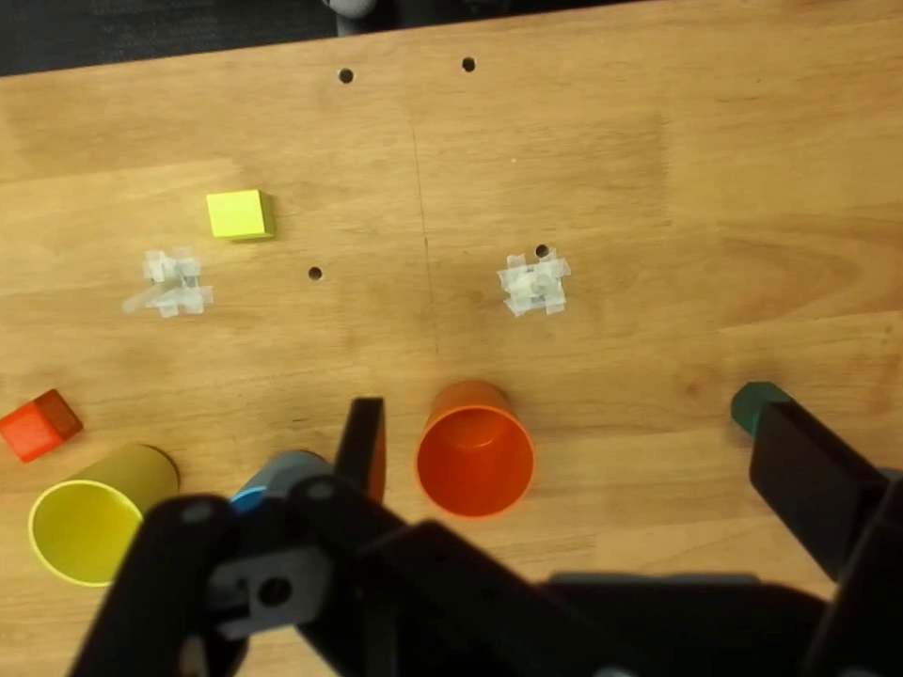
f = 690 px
### How wide do my fingers need to spread to hold the yellow block @ 236,213?
approximately 4.0 centimeters

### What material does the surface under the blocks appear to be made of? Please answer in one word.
Wood

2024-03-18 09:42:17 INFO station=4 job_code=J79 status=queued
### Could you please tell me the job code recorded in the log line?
The job code recorded is J79.

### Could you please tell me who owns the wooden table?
I can't tell who owns the table from this photo.

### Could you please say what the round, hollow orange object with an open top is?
It is a cup.

